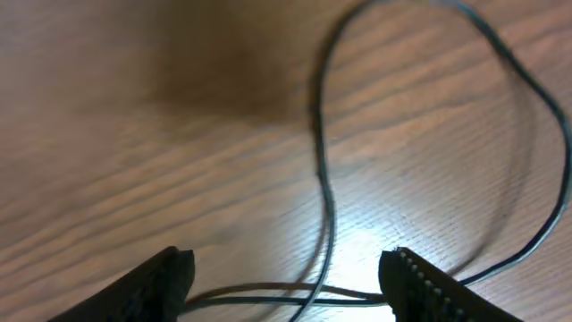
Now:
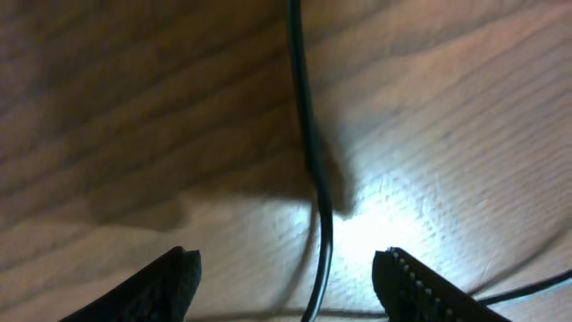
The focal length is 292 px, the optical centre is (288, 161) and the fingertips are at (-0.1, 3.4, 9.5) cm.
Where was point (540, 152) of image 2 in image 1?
[462, 188]
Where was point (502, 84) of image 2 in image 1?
[432, 147]
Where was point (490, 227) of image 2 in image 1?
[438, 235]
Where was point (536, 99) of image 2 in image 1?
[453, 156]
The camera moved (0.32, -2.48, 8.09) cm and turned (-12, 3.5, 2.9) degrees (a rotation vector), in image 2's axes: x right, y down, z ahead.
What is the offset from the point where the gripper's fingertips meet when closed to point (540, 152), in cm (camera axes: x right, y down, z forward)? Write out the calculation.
Match in image 1: (462, 188)
Lens distortion: small
With the camera's turn undone = (462, 188) rotated by (12, -3.5, -2.9) degrees = (439, 119)
Shift in x = 439 - 540 = -101 px
Pixels from centre = 439 - 288 = 151 px
Depth = (focal length · move right - pixels from centre · move ahead) / shift = (292 · 0.32 - 151 · 8.09) / (-101) = (93.44 - 1221.59) / (-101) = -1128.15 / (-101) = 11.2 cm
Right of the camera = (x - centre x) · depth / focal length = (540 - 288) · 11.2 / 292 = 9.7 cm
Down from the camera = (y - centre y) · depth / focal length = (152 - 161) · 11.2 / 292 = -0.3 cm
From the fingertips = (right, down, depth) - fingertips = (9.7, -0.3, 11.2) - (-0.1, 3.4, 9.5) = (9.8, -3.7, 1.7) cm
Between the fingers? no
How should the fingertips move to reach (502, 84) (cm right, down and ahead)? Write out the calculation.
Match in image 1: (432, 147)
Lens distortion: small
With the camera's turn undone = (432, 147) rotated by (12, -3.5, -2.9) degrees = (413, 78)
Shift in x = 413 - 502 = -89 px
Pixels from centre = 413 - 288 = 125 px
Depth = (focal length · move right - pixels from centre · move ahead) / shift = (292 · 0.32 - 125 · 8.09) / (-89) = (93.44 - 1011.25) / (-89) = -917.81 / (-89) = 10.3 cm
Right of the camera ≈ 7.7 cm
Down from the camera ≈ -2.8 cm
From the fingertips = (right, down, depth) - fingertips = (7.7, -2.8, 10.3) - (-0.1, 3.4, 9.5) = (7.8, -6.2, 0.8) cm
Between the fingers? no
